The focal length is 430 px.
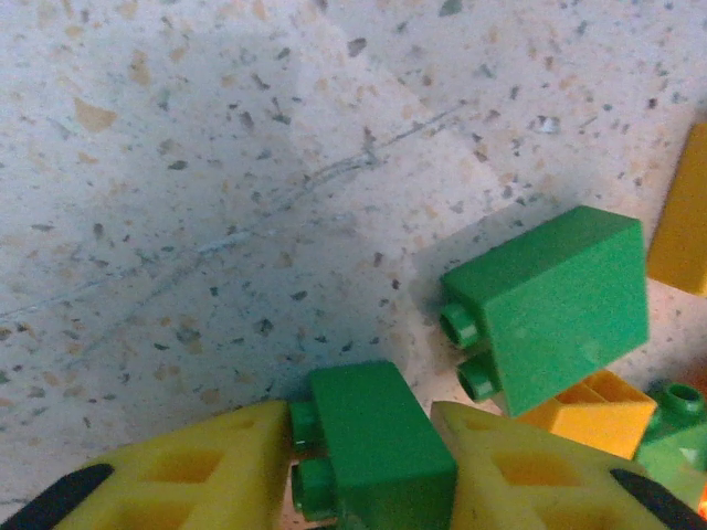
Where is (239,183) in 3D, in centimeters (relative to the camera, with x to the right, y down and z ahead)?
(-2.0, -1.4, 7.4)

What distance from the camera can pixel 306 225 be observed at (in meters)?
0.08

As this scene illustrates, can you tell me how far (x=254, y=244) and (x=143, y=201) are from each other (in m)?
0.02

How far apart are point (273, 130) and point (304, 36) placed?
1.6 cm

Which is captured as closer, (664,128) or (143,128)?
(143,128)

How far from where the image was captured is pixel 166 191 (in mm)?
71

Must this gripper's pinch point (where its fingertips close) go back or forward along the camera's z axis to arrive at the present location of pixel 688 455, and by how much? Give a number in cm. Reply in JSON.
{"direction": "forward", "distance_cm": 2.5}

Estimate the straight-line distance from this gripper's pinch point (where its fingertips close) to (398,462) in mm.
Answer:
28

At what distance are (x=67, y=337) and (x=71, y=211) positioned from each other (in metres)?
0.02

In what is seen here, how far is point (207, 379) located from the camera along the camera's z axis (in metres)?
0.08

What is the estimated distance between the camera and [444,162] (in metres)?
0.08

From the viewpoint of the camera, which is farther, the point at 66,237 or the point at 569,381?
the point at 569,381

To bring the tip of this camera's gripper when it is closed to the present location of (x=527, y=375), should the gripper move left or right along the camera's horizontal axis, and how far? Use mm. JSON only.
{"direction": "right", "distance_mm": 35}

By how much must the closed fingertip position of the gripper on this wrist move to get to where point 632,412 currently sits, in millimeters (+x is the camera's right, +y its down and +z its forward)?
(67, 2, 11)

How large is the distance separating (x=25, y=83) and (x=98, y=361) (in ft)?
0.15

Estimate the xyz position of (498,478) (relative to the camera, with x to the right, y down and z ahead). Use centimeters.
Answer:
(2.0, 3.0, 6.0)

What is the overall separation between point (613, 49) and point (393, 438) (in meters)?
0.09

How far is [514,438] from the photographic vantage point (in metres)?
0.07

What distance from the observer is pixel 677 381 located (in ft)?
0.43

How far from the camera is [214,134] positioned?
0.07m

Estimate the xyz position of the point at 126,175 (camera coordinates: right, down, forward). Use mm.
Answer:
(-36, -14, 68)

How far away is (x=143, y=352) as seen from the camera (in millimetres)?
78

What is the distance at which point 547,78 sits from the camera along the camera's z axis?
8.5cm

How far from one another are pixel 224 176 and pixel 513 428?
0.218 ft
